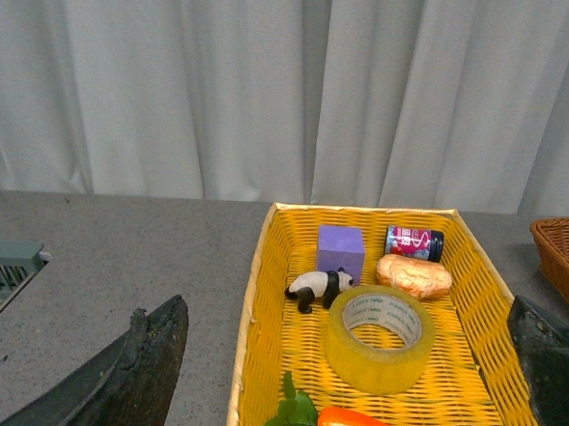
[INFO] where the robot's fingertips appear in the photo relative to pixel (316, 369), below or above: Above
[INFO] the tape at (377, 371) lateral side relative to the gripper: Right
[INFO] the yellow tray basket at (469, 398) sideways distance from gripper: Right 6.1 inches
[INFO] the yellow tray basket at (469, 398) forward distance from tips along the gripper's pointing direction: 7.0 inches
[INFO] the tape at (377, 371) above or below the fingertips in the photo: Below
